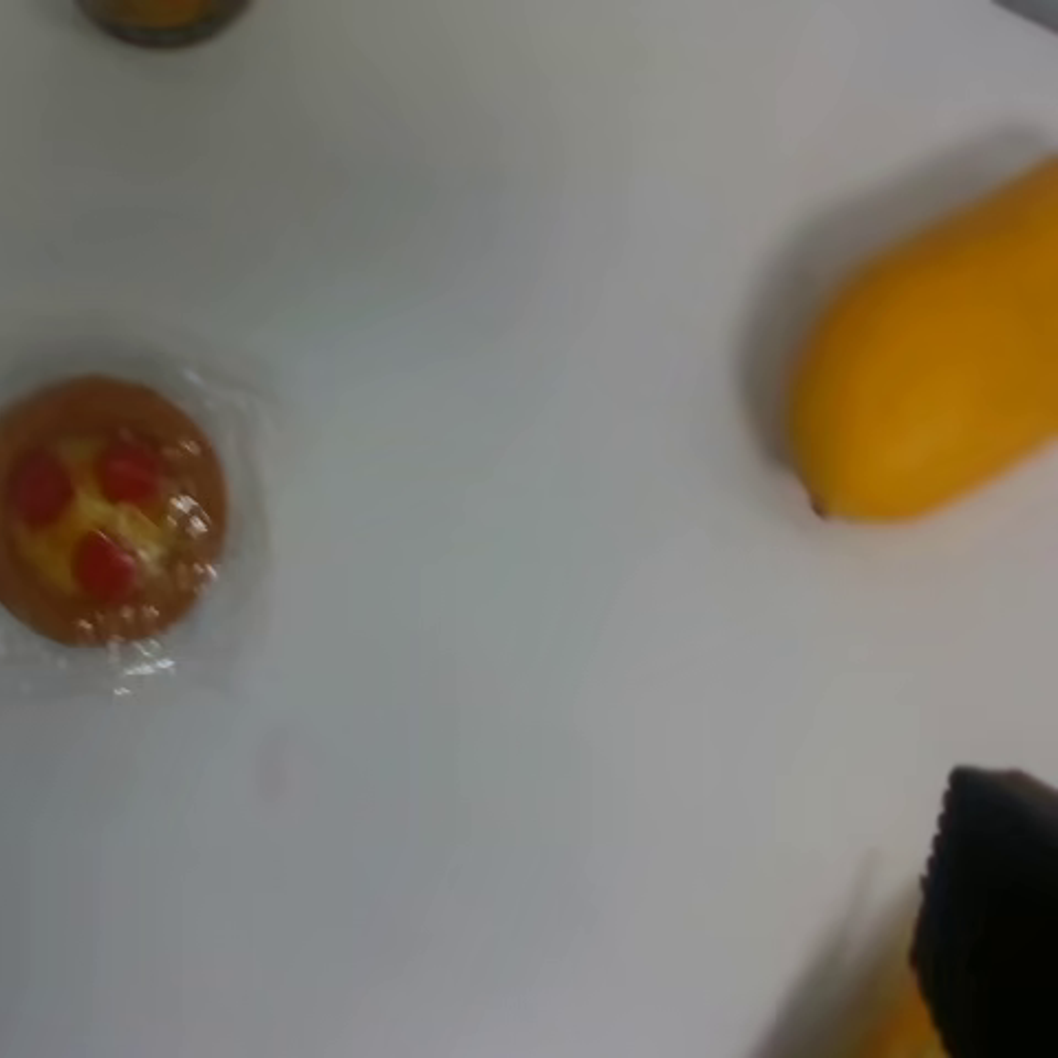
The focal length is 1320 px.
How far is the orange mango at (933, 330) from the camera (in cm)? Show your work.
True size ≈ 6.1 cm
Endpoints: (890, 252), (1010, 468)
Size in the image = √((1010 − 890)² + (468 − 252)²) = 247 px
Depth = focal length × true size ÷ size in the image = 1320 × 6.1 ÷ 247 = 32.6 cm
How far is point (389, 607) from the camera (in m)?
0.384
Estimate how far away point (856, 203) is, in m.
0.377
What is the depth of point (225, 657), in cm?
38.7
